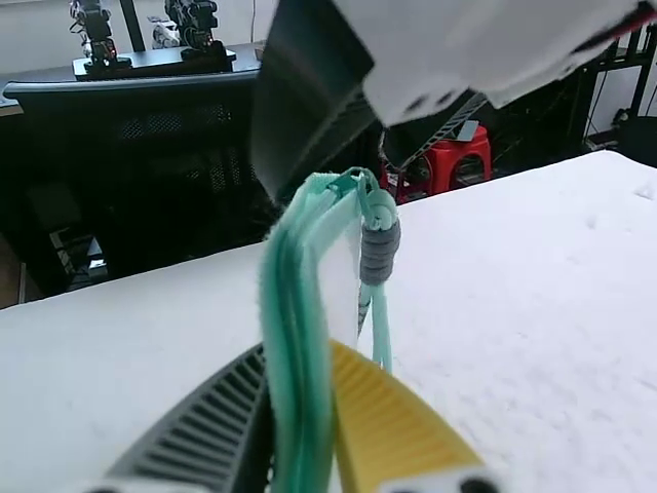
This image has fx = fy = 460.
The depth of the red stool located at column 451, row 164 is 1.723 m.
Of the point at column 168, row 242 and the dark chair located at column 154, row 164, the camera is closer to the dark chair located at column 154, row 164.
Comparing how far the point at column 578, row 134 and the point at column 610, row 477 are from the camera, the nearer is the point at column 610, row 477.
